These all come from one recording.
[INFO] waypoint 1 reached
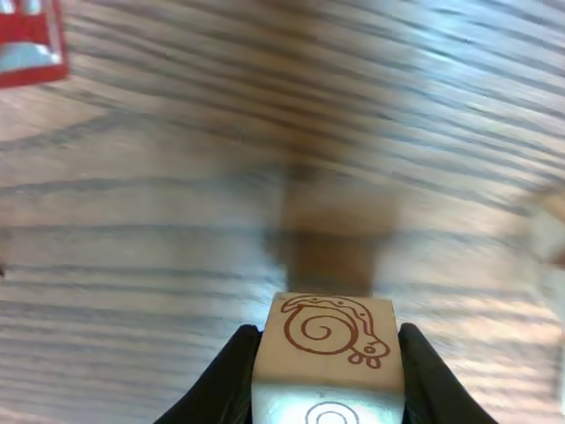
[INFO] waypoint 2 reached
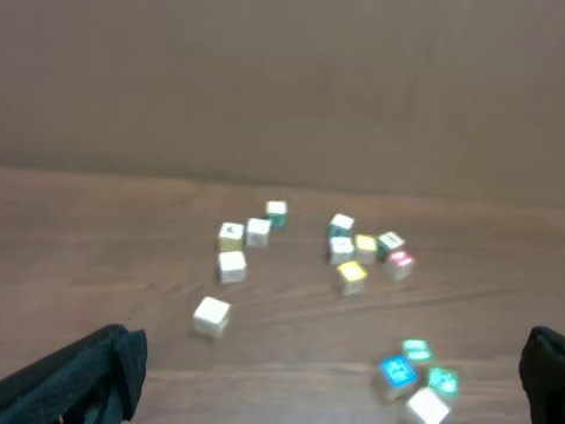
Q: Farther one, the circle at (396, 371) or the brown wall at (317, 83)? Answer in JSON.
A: {"estimate": "brown wall"}
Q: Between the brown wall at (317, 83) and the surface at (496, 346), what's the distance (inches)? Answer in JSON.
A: {"estimate_in": 18.6}
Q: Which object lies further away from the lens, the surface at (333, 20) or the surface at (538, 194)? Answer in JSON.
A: {"estimate": "surface at (538, 194)"}
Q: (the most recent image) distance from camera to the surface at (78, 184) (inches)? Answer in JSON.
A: {"estimate_in": 25.9}
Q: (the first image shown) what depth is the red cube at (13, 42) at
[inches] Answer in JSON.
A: {"estimate_in": 3.2}
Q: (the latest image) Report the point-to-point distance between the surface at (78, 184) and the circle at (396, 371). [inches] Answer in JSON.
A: {"estimate_in": 22.3}
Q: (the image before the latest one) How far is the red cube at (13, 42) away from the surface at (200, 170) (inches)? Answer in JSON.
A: {"estimate_in": 1.8}
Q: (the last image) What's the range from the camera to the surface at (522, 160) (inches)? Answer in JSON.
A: {"estimate_in": 28.8}
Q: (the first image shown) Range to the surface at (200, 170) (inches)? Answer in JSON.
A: {"estimate_in": 4.1}
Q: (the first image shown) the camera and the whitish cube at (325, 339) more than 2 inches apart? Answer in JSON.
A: {"estimate": true}
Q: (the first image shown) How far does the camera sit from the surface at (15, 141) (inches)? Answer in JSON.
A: {"estimate_in": 4.2}
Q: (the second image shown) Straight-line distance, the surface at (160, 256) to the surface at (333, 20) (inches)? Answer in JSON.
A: {"estimate_in": 16.8}
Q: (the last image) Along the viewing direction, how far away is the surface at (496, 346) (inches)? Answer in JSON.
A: {"estimate_in": 18.8}
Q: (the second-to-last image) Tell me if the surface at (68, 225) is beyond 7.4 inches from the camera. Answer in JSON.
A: {"estimate": false}
